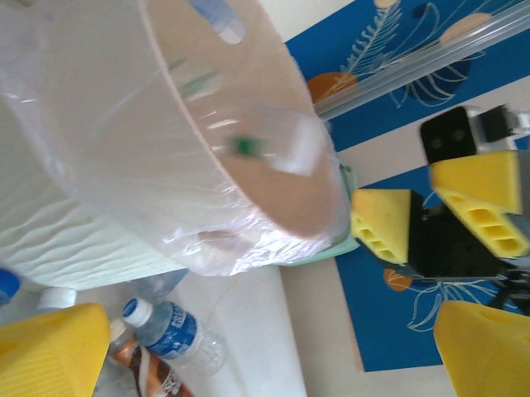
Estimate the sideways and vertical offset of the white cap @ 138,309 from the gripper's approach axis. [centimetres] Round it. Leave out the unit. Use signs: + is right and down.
(-15, 22)

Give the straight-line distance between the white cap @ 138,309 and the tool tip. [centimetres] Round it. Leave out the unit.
35

